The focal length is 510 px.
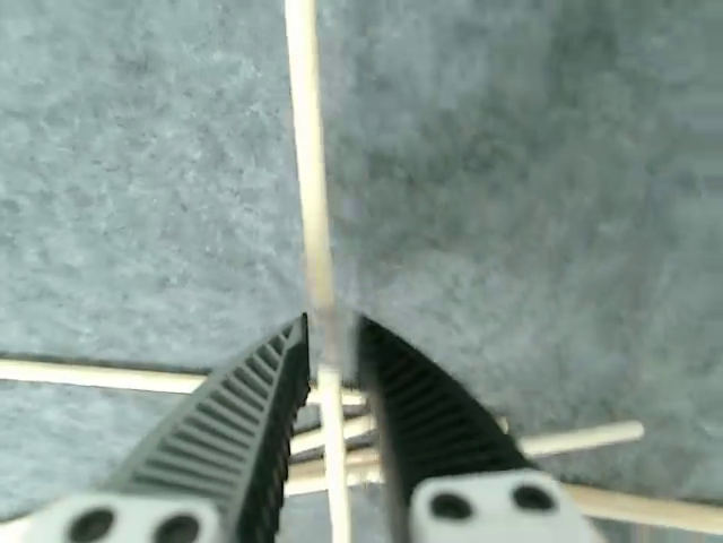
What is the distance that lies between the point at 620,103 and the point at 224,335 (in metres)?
0.13

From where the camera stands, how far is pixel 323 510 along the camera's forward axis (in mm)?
193

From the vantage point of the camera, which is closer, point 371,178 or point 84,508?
point 84,508

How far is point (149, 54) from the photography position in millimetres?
130

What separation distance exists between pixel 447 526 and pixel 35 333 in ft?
0.48

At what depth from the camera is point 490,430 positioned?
3.53 inches

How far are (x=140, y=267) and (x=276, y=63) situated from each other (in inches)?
2.81

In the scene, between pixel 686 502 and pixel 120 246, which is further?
pixel 686 502

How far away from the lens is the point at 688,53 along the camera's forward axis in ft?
0.45

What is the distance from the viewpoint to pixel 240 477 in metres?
0.08

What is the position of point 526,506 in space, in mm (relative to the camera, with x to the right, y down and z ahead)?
(24, 34, 75)

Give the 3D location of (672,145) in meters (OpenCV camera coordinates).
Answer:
(0.088, -0.036, 0.146)

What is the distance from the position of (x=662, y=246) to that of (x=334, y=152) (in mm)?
104

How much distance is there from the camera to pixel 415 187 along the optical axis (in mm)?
147

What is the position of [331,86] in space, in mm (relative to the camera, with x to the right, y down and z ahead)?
(-8, -49, 135)

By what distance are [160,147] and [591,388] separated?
0.517 ft

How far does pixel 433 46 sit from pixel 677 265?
10.2 cm

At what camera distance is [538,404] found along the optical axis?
0.18 m

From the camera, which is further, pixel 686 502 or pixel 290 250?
pixel 686 502

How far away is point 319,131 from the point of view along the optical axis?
0.14m

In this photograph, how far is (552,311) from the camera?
0.540 feet

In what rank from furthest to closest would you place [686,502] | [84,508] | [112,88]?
[686,502]
[112,88]
[84,508]

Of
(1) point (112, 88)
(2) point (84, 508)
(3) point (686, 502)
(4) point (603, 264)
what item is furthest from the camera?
(3) point (686, 502)
